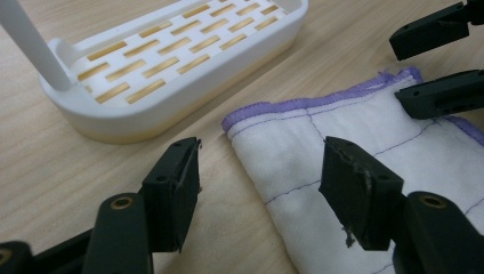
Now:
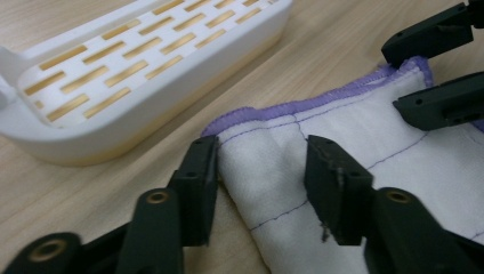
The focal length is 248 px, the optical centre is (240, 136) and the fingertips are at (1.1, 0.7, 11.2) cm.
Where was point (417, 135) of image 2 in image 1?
[410, 132]
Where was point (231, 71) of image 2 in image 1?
[249, 70]
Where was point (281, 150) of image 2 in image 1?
[294, 136]
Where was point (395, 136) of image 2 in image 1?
[393, 132]
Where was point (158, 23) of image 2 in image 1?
[187, 25]
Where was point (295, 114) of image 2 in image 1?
[307, 108]
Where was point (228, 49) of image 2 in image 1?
[249, 51]
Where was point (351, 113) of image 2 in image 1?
[355, 111]
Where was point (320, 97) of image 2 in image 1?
[328, 97]
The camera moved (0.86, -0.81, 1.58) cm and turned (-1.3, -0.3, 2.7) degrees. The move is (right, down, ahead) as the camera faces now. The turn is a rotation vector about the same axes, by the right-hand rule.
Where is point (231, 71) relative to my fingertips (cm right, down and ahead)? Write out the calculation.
Match in image 1: (249, 70)
Lens distortion: small
Corrected for the turn = (249, 70) rotated by (1.3, 0.3, -2.7) degrees = (247, 64)
Shift in x = 247 - 231 = 16 px
Pixels from centre = 247 - 240 = 7 px
Depth = (focal length * move right - pixels from centre * move ahead) / shift = (248 * 0.86 - 7 * 1.58) / 16 = (213.28 - 11.06) / 16 = 202.22 / 16 = 12.6 cm
Right of the camera = (x - centre x) * depth / focal length = (231 - 240) * 12.6 / 248 = -0.5 cm
Down from the camera = (y - centre y) * depth / focal length = (71 - 136) * 12.6 / 248 = -3.3 cm
From the fingertips = (right, down, depth) - fingertips = (-0.5, -3.3, 12.6) - (1.1, 0.7, 11.2) = (-1.6, -4.0, 1.4) cm
Between the fingers? no
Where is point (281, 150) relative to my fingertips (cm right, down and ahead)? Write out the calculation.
Match in image 1: (294, 136)
Lens distortion: small
Corrected for the turn = (294, 136) rotated by (1.3, 0.3, -2.7) degrees = (295, 128)
Shift in y = 128 - 150 = -22 px
Pixels from centre = 128 - 136 = -8 px
Depth = (focal length * move down - pixels from centre * move ahead) / shift = (248 * (-0.81) - (-8) * 1.58) / (-22) = (-200.88 - (-12.64)) / (-22) = -188.24 / (-22) = 8.6 cm
Right of the camera = (x - centre x) * depth / focal length = (281 - 240) * 8.6 / 248 = 1.4 cm
Down from the camera = (y - centre y) * depth / focal length = (150 - 136) * 8.6 / 248 = 0.5 cm
From the fingertips = (right, down, depth) - fingertips = (1.4, 0.5, 8.6) - (1.1, 0.7, 11.2) = (0.3, -0.2, -2.6) cm
Between the fingers? maybe
